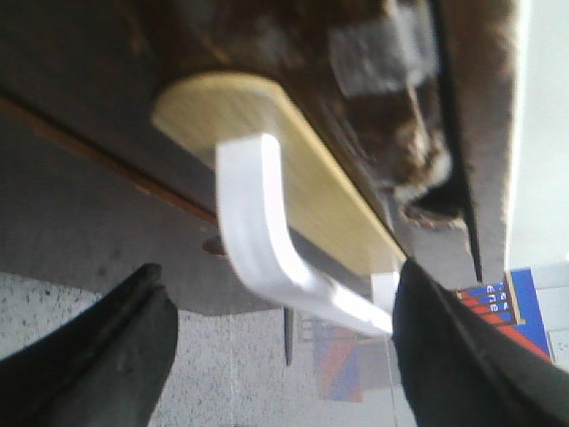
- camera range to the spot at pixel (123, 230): 6.9 inches
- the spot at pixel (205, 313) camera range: 13.9 inches
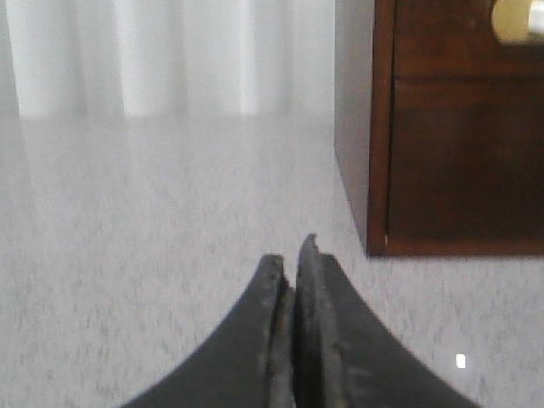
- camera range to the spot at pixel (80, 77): 31.0 inches
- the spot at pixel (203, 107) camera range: 31.5 inches
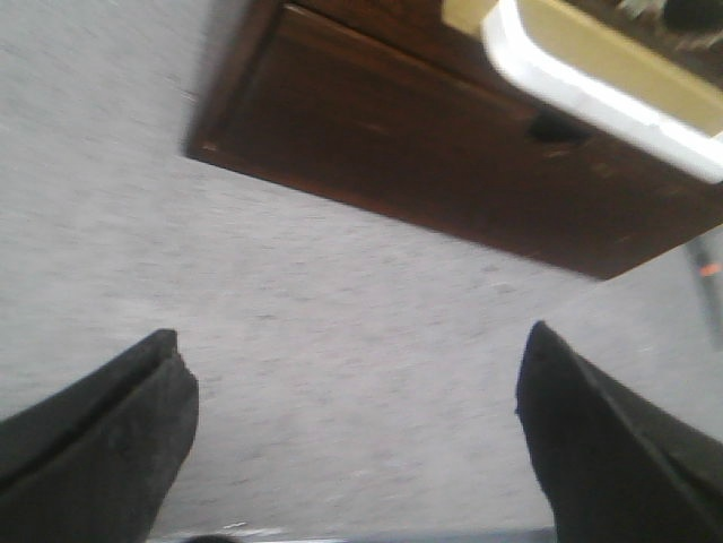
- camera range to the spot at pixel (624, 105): 9.4 inches
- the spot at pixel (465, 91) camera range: 10.5 inches
